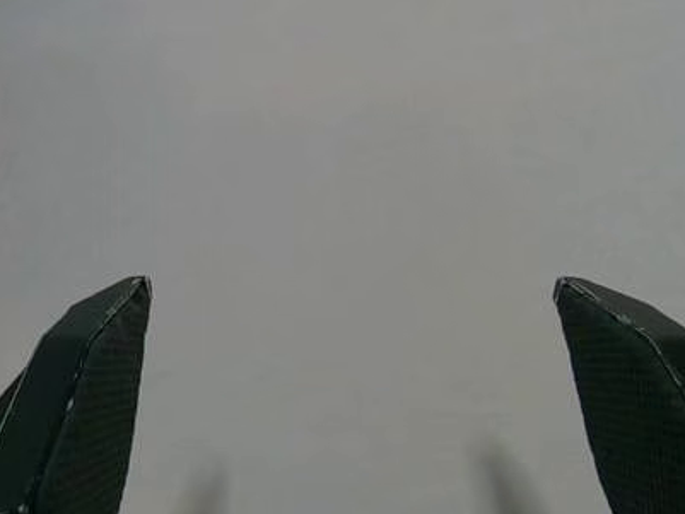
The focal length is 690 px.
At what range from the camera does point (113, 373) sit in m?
0.089

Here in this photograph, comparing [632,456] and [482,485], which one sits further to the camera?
[482,485]

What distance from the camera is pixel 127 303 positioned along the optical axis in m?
0.098

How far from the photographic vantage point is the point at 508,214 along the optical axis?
0.220m

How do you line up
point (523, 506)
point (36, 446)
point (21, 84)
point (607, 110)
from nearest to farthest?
point (36, 446) → point (523, 506) → point (607, 110) → point (21, 84)

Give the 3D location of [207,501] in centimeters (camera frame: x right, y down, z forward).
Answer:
(-3.5, 6.2, 18.0)

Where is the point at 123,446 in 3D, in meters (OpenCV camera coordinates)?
(-0.029, 0.025, 0.091)

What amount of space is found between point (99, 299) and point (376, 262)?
0.430ft

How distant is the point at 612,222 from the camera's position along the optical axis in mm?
206

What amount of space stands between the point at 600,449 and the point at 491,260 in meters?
0.111

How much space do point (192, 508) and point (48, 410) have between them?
117mm

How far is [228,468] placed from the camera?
184mm

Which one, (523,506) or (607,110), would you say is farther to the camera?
(607,110)

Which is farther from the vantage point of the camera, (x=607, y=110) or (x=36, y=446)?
(x=607, y=110)

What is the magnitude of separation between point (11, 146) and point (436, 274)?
28.8cm

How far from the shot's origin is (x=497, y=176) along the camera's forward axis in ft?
0.768

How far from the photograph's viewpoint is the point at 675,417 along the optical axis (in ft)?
0.263

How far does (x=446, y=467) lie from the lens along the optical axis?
0.169 meters

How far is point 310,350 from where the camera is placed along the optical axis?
0.665 feet

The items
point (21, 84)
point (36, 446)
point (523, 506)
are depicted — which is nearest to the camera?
point (36, 446)

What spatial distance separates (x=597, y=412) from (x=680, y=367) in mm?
20

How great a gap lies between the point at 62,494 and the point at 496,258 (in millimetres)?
157

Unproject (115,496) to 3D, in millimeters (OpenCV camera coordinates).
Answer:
(-29, 30, 87)
